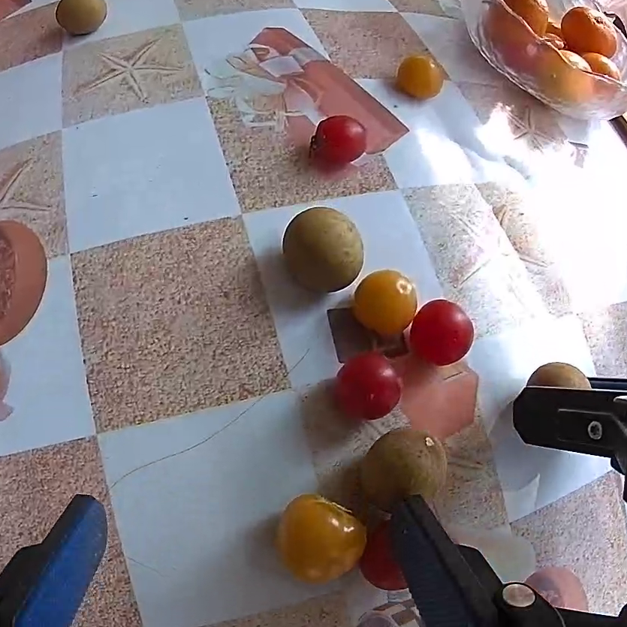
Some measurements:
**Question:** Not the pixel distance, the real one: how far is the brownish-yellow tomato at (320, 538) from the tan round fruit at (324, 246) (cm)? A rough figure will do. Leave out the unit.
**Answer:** 8

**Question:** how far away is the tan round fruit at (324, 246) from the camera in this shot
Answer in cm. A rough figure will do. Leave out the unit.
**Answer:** 13

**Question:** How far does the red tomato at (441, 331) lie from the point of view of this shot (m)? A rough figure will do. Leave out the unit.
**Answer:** 0.14

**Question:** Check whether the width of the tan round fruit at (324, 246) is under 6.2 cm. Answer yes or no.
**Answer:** yes

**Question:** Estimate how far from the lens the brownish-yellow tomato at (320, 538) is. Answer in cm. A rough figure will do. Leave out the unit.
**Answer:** 12

